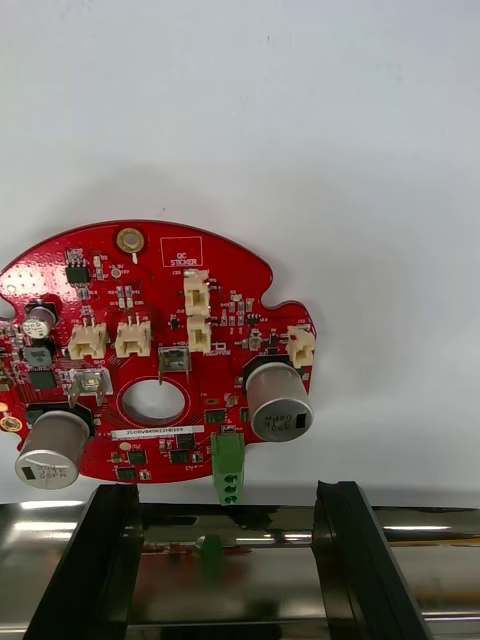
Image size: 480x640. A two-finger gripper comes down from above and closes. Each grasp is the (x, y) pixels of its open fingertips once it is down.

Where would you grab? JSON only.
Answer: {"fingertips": [[175, 463], [274, 459]]}

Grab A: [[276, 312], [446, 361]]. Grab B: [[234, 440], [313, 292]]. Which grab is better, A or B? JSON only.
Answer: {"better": "B", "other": "misses"}

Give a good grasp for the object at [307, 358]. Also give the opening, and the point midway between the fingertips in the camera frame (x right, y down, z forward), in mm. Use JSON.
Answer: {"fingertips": [[219, 354], [338, 394]], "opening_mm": 38, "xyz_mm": [14, 18, 107]}

